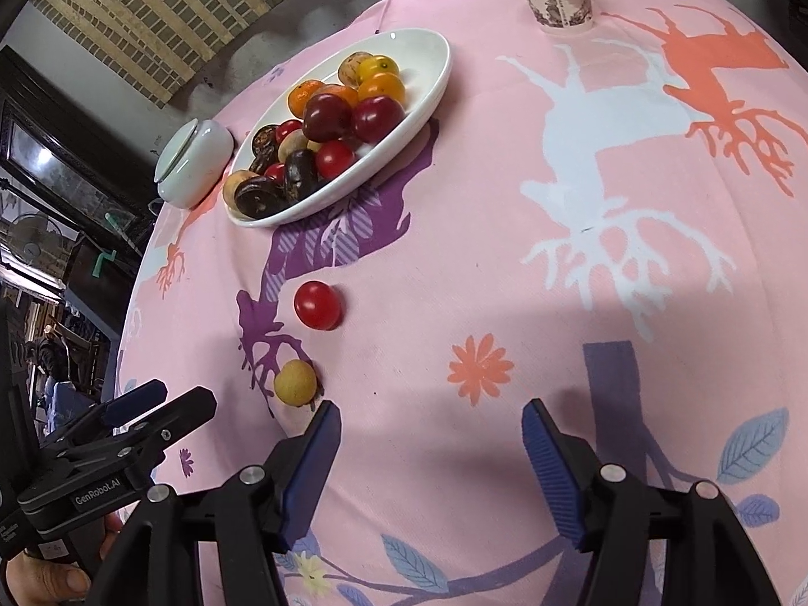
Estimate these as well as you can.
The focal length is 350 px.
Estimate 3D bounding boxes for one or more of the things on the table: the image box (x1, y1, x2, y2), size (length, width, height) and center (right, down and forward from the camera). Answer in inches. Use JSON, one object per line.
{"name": "yellow round fruit", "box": [273, 359, 318, 407], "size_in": [1.0, 0.9, 0.8], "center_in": [-2.4, 1.9, 7.8]}

